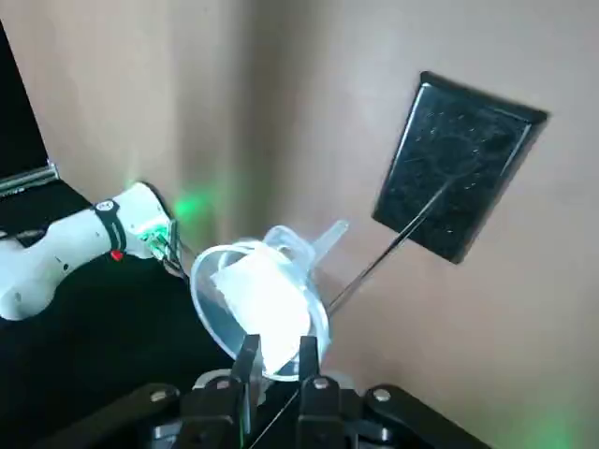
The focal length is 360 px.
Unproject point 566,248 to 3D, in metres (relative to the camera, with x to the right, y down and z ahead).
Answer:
(0.293, 0.025, 0.395)

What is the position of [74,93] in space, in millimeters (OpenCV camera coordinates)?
(-600, -353, 953)

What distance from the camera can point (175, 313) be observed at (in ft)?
3.055

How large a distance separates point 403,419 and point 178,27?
2.264ft

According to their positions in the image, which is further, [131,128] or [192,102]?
[131,128]

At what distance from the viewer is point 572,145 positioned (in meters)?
0.353

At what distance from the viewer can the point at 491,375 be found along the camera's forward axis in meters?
0.529

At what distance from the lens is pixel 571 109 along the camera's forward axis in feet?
1.121

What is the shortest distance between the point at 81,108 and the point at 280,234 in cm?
98.8

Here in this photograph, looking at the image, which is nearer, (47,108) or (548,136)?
(548,136)

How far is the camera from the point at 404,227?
492 millimetres

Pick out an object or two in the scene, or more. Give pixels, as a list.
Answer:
- glass funnel (218, 297)

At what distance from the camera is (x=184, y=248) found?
0.948 meters

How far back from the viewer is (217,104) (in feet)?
2.083

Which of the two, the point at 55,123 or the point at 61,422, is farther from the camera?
the point at 55,123

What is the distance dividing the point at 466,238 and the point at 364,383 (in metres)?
0.417

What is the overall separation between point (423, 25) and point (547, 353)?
0.429 meters

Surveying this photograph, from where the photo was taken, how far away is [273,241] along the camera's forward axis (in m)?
0.200
